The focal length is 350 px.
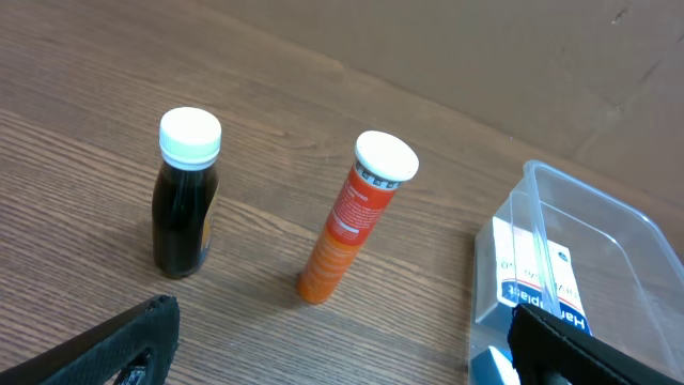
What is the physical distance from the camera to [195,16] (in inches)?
20.26

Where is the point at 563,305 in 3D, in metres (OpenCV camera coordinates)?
(0.173, 0.088, 0.271)

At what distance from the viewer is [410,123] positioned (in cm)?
50.9

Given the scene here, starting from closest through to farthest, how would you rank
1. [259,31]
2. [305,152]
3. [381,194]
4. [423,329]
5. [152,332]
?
1. [152,332]
2. [381,194]
3. [423,329]
4. [305,152]
5. [259,31]

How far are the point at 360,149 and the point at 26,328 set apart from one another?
0.669 ft

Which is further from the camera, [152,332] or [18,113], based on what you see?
[18,113]

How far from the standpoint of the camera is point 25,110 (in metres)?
0.29

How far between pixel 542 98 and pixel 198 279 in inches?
22.80

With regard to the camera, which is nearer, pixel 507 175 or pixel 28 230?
pixel 28 230

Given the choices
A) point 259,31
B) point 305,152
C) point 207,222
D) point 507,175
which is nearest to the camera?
point 207,222

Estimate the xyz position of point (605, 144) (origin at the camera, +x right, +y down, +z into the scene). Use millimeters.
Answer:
(454, -84, 596)

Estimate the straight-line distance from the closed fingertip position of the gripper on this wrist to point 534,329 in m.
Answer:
0.05

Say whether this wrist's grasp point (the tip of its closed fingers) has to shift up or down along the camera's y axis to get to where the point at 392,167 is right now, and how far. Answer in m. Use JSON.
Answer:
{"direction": "up", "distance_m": 0.046}

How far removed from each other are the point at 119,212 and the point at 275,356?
0.15m

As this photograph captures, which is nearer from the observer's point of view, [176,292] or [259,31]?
[176,292]

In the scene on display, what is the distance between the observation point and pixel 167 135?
0.17m

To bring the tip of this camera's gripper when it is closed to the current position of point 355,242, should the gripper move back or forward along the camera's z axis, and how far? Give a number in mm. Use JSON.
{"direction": "forward", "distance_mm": 106}

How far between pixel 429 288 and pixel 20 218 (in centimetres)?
30.4

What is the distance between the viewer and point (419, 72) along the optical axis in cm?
57.1

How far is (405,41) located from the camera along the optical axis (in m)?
0.54

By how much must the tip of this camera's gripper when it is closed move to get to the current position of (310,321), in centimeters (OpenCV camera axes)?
(-2.2, 5.6, 14.9)

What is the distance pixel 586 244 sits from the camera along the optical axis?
34.9 cm

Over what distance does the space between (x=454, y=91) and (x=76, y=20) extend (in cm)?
53.2

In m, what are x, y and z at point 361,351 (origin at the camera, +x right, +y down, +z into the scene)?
(0.013, 0.110, 0.242)

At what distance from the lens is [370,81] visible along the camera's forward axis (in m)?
0.56

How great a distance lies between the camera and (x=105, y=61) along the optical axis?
36.9 cm

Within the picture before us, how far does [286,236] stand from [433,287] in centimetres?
13.5
